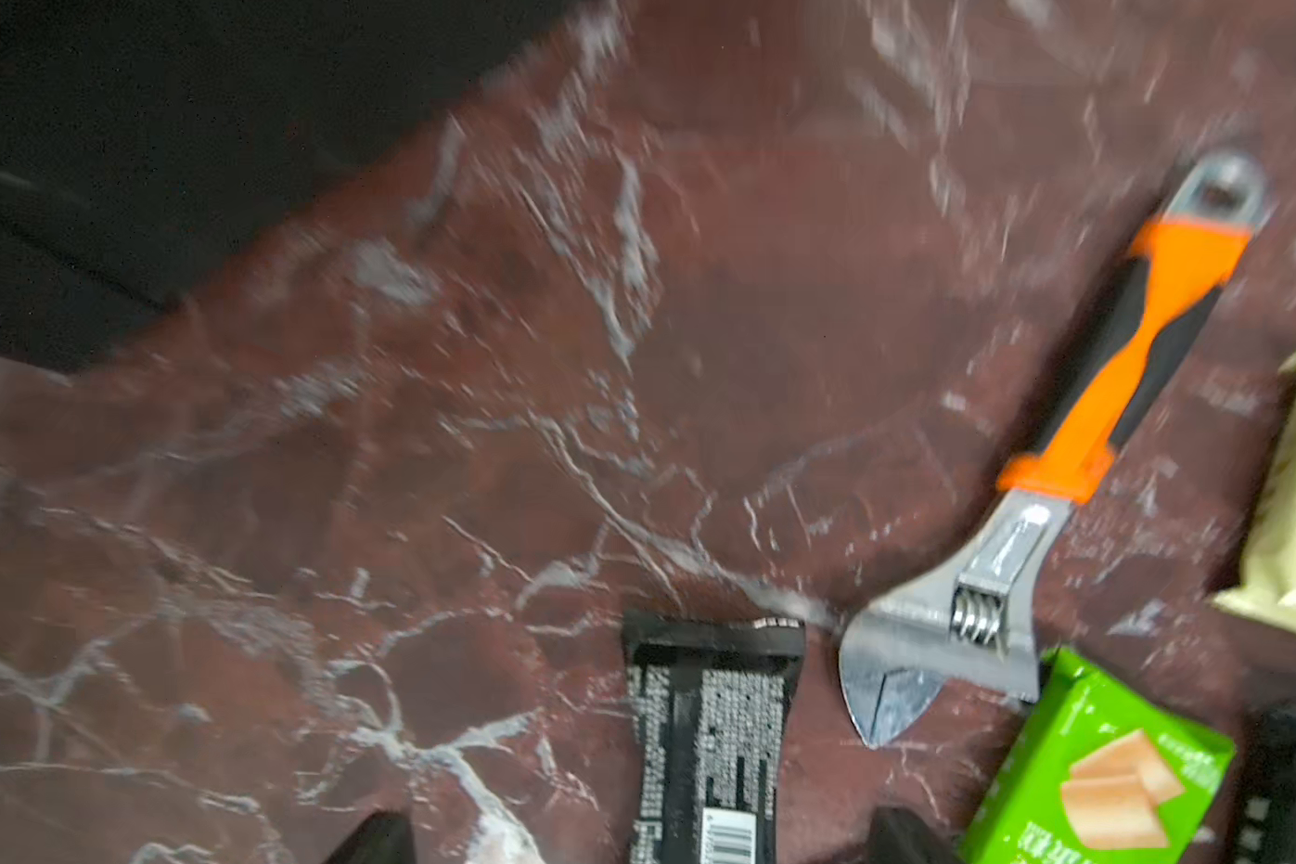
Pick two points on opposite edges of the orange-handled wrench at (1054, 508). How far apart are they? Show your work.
Real span ≈ 20.1 cm
Endpoints: (881, 744), (1265, 221)
Apparent span = √((1265 − 881)² + (744 − 221)²) = 649 px
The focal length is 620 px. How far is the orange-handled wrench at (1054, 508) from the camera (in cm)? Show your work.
Distance from the camera = focal length × real span / apparent span = 620 × 20.1 / 649 = 19.2 cm
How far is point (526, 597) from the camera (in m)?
0.201
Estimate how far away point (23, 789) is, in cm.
20.3
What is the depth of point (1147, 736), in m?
0.173
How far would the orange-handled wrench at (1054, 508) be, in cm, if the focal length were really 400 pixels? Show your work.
Distance from the camera = focal length × real span / apparent span = 400 × 20.1 / 649 = 12.4 cm
